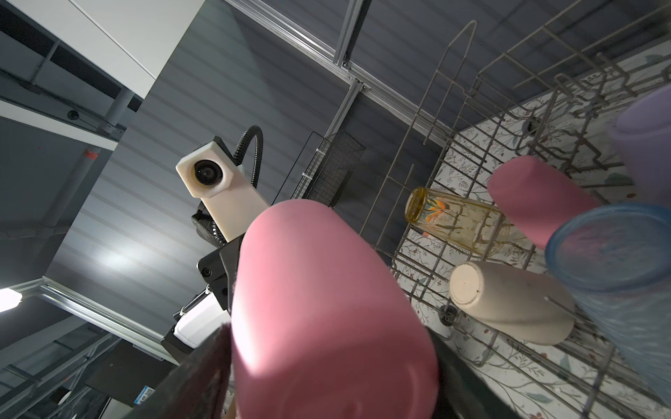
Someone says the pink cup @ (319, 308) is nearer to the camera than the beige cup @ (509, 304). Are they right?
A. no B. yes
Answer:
B.
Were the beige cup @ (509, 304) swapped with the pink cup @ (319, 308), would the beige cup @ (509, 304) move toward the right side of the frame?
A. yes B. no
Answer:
B.
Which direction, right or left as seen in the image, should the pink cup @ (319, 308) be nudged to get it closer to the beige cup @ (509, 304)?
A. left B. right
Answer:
B.
